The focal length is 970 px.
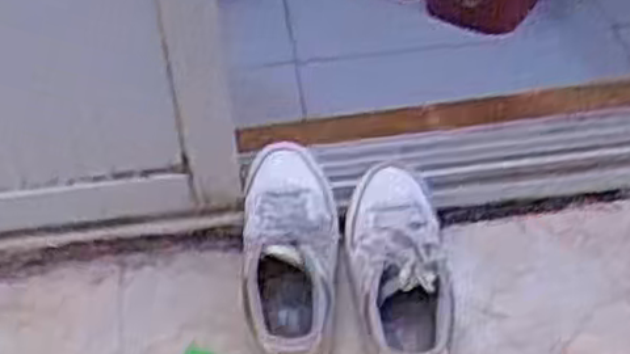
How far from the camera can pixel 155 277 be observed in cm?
101.7

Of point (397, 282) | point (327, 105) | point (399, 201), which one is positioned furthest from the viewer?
point (327, 105)

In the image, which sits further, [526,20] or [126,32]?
[526,20]

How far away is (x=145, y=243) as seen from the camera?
1.018 m

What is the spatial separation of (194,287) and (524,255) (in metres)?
0.340

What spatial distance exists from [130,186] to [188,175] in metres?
0.061

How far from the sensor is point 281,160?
989 mm

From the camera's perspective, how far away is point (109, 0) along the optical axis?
0.919 metres

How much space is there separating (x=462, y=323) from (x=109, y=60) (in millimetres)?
450

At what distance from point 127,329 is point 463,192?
1.248 feet

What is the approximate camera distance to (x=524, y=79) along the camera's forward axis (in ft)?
6.625

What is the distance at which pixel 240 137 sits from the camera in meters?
1.308

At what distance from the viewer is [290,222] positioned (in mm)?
922

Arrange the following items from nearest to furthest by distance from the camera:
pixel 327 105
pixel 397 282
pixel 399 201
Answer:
pixel 397 282 → pixel 399 201 → pixel 327 105

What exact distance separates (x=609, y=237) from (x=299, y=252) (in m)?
0.338

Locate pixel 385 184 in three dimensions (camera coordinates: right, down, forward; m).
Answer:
(0.072, 0.007, 1.001)

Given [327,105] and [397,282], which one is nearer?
[397,282]

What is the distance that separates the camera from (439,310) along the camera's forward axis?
856 millimetres

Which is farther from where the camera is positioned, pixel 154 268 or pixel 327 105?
pixel 327 105

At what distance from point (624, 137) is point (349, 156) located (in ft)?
0.986

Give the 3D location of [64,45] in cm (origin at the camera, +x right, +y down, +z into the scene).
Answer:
(-23.9, -12.6, 92.4)

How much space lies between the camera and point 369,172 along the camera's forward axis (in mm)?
1026

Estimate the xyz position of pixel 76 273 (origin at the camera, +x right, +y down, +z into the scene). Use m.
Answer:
(-0.249, 0.101, 1.007)
